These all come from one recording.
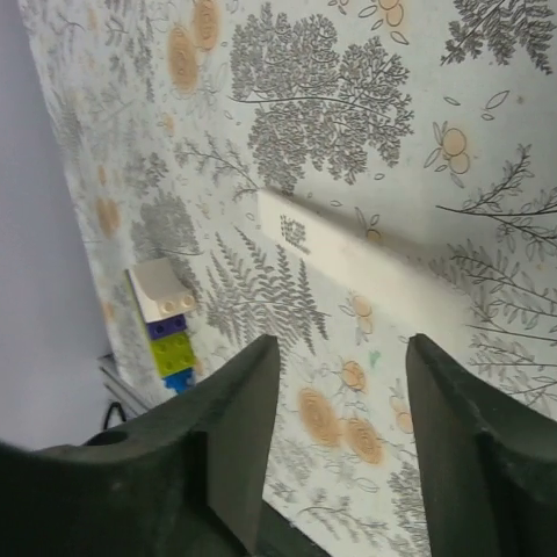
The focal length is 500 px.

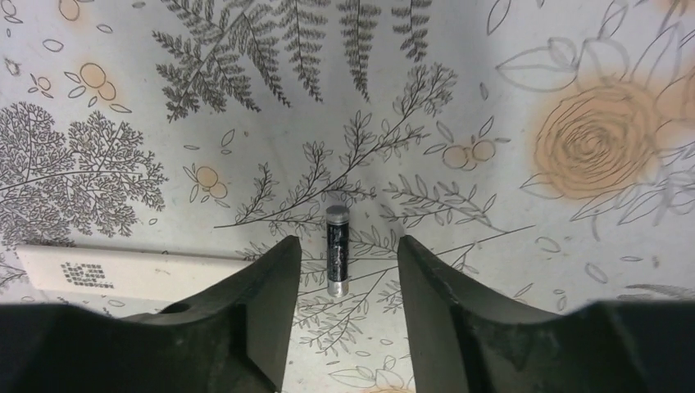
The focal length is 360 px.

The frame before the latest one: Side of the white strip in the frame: right.
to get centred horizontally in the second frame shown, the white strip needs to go right.
